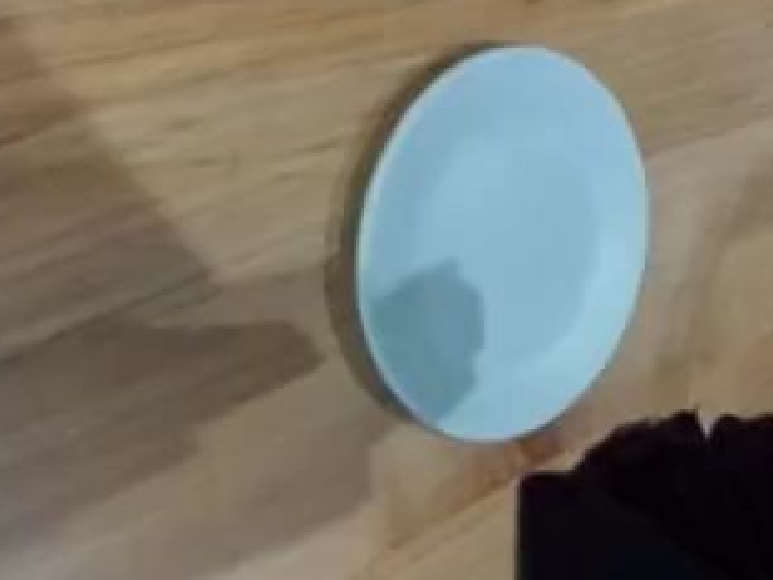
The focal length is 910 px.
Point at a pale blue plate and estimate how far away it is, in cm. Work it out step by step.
Pixel: (500, 244)
Endpoints: (501, 48), (501, 438)
Size in the image = 438 - 48 = 390 px
Physical size: about 11.4 cm
Distance = focal length * physical size / size in the image = 910 * 11.4 / 390 = 26.6 cm
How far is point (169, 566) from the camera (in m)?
0.225
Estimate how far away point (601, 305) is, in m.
0.302
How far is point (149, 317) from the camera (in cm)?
20.7
